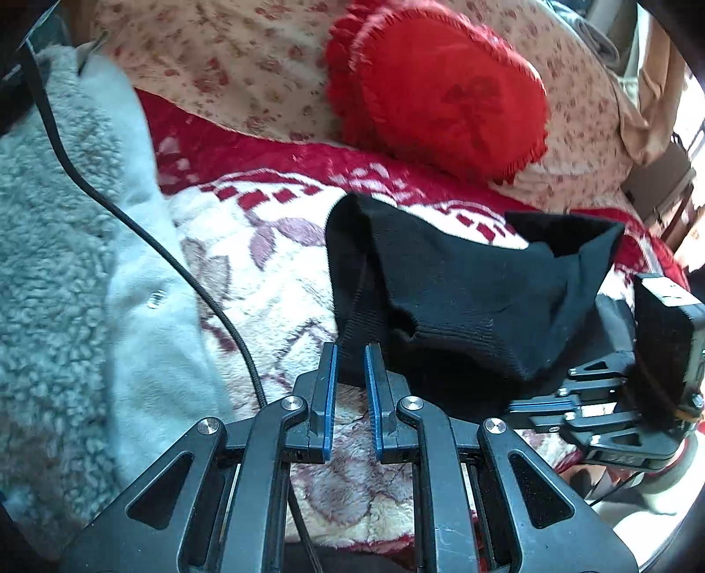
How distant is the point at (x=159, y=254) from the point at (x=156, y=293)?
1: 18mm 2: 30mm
2
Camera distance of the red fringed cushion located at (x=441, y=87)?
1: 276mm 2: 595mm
1
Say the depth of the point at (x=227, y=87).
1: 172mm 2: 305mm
2
